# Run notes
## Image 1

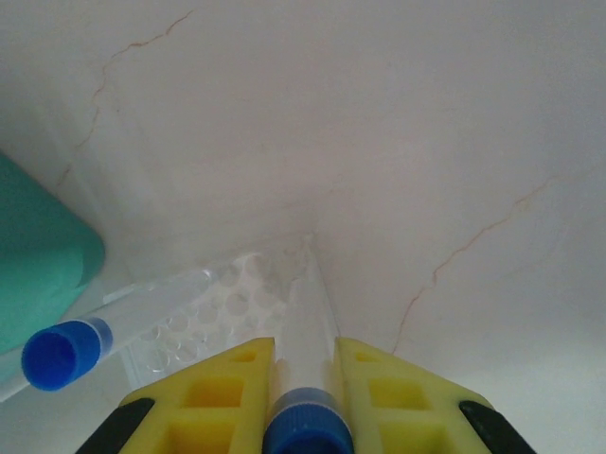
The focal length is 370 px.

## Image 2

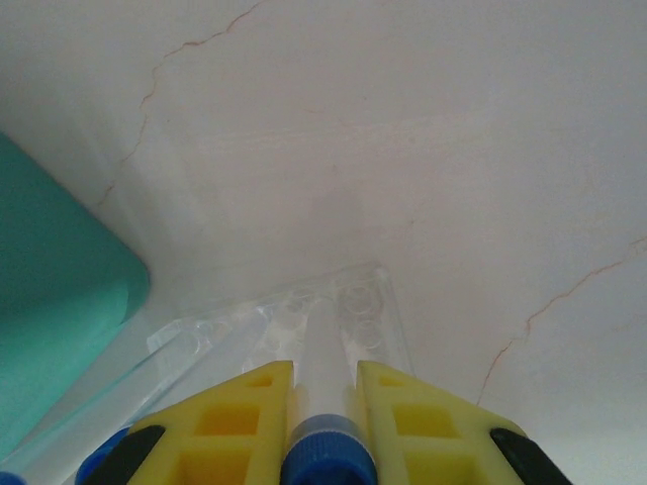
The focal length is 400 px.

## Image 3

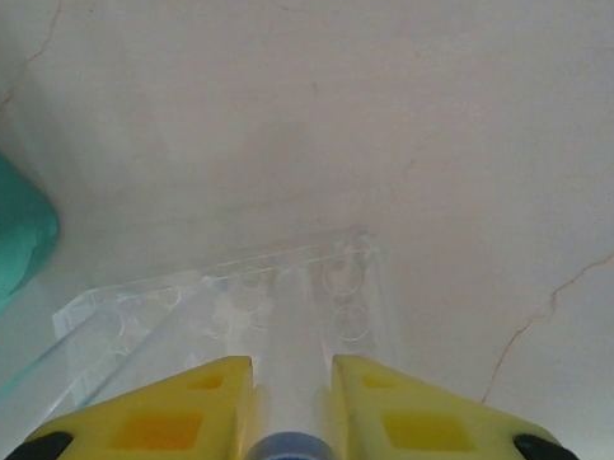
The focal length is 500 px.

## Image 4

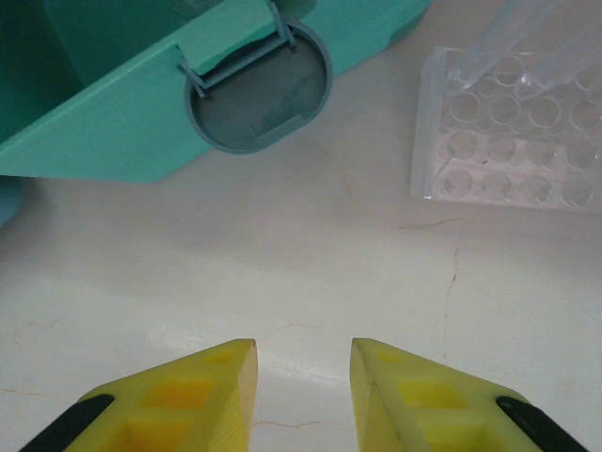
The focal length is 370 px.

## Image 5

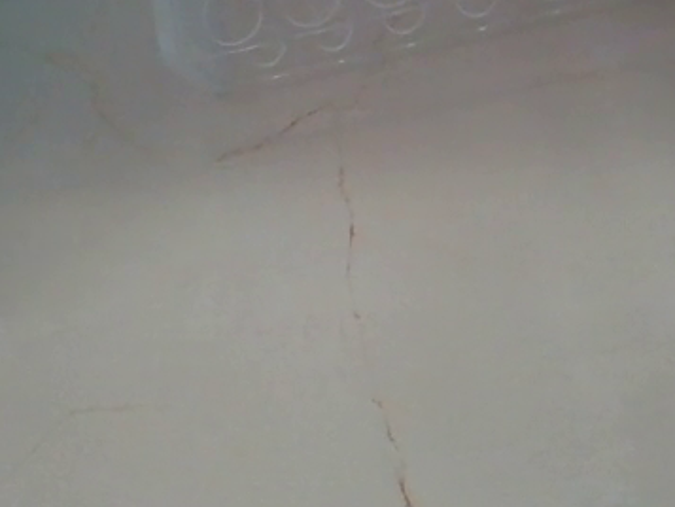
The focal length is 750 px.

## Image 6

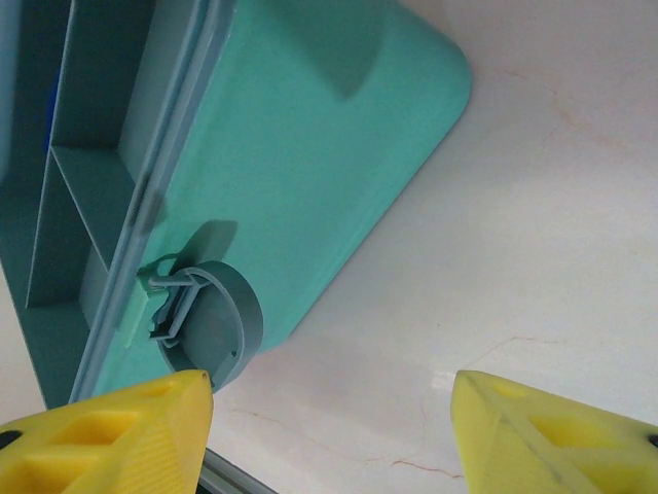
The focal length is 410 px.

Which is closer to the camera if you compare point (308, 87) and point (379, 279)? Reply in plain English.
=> That would be point (308, 87).
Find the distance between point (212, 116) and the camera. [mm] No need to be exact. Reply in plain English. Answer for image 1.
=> 252 mm.
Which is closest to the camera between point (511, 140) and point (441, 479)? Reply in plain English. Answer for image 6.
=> It looks like point (511, 140) is nearer.
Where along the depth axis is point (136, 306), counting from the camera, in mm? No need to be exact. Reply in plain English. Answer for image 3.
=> I'd say 227 mm.
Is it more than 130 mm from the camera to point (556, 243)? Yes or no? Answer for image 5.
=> Yes
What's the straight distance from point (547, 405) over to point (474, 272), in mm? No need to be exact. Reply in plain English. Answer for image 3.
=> approx 76 mm
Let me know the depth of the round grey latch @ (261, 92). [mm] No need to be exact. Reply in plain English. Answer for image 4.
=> Around 121 mm.
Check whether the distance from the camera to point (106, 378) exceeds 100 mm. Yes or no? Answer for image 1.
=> Yes
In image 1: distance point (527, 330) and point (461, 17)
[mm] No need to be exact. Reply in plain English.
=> Approximately 223 mm.
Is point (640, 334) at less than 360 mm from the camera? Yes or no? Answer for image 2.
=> Yes
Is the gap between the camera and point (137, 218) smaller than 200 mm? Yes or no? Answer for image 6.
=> Yes
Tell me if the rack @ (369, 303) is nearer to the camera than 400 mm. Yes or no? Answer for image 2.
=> Yes
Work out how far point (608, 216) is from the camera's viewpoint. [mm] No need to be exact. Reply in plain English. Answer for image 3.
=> About 234 mm.
